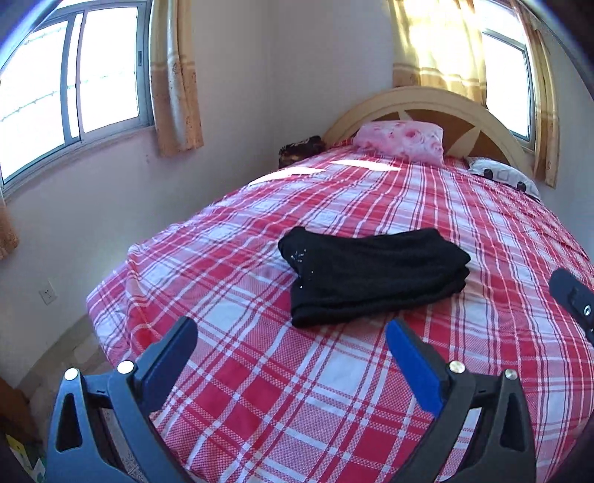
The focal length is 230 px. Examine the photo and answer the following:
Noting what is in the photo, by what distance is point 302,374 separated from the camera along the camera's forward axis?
206 mm

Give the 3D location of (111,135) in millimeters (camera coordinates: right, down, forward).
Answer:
(-1005, -666, 854)

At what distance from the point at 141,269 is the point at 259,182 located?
1.610 ft

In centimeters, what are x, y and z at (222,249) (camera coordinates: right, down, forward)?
(-12.0, -0.8, 39.3)

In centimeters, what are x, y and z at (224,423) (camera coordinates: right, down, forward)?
(-6.2, 16.0, 16.4)

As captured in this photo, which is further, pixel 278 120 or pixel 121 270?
pixel 278 120

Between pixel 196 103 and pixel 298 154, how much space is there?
2.575 ft

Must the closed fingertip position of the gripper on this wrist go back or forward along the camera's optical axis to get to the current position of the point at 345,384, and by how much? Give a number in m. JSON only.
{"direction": "forward", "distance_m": 0.062}

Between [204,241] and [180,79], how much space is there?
1.25 meters

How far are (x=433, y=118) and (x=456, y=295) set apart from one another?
1541 mm

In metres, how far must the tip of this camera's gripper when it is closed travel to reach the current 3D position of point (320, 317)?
0.13

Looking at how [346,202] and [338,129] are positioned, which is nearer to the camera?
[346,202]

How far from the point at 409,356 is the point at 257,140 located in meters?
1.97

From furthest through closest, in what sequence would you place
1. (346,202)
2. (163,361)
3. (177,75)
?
(177,75)
(346,202)
(163,361)

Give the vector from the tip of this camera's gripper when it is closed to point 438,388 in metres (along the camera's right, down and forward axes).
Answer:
(0.050, 0.011, -0.076)

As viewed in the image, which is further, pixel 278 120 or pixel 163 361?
pixel 278 120

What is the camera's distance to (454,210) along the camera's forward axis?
52.1 cm

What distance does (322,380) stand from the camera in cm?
19.9

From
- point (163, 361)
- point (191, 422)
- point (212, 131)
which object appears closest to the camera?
point (163, 361)

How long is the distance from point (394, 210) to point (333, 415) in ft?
1.51

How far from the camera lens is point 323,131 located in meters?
1.67

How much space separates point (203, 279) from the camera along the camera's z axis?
0.33 m

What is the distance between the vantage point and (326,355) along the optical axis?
0.22 meters

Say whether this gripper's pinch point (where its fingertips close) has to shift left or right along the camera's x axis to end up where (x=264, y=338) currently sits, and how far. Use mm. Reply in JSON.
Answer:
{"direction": "left", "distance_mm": 29}

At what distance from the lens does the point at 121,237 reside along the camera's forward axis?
1.04 meters

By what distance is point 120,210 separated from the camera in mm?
1003

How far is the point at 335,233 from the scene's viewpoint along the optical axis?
0.43 m
